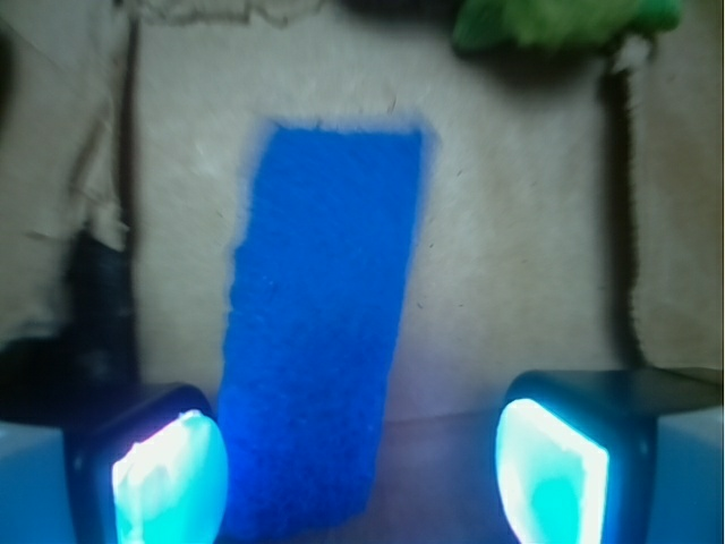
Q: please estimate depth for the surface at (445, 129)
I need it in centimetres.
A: approx. 8.0 cm
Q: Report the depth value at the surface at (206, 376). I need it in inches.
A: approx. 3.0 in
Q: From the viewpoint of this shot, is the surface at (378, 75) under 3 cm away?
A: no
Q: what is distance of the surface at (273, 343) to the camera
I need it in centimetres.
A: approx. 7.4 cm
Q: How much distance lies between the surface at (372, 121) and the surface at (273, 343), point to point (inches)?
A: approx. 2.0 in
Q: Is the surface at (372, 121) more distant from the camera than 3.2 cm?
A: yes
